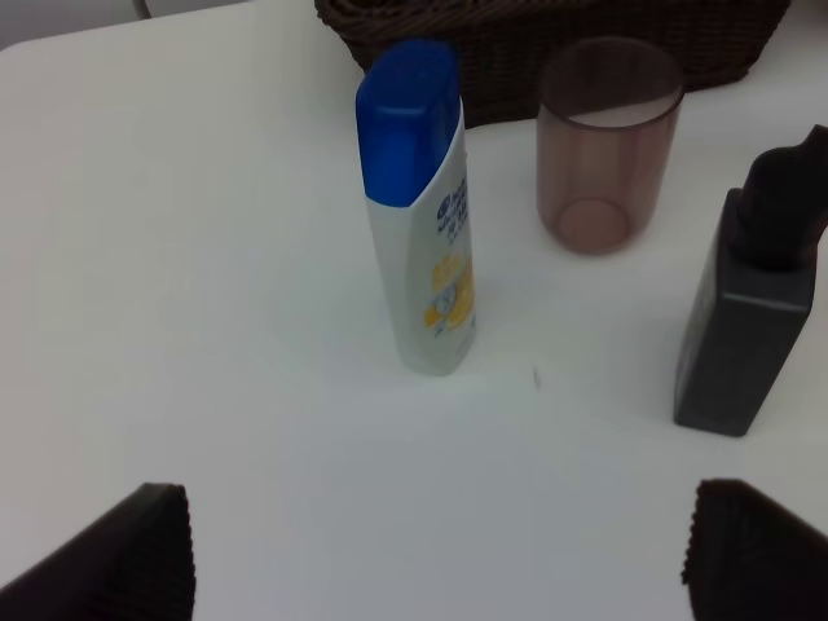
the cup at (604,142) grasp width:
6.6 centimetres
length of the cup at (604,142):
11.7 centimetres
closest to lens, the dark basket at (519,40) or the shampoo bottle at (422,245):
the shampoo bottle
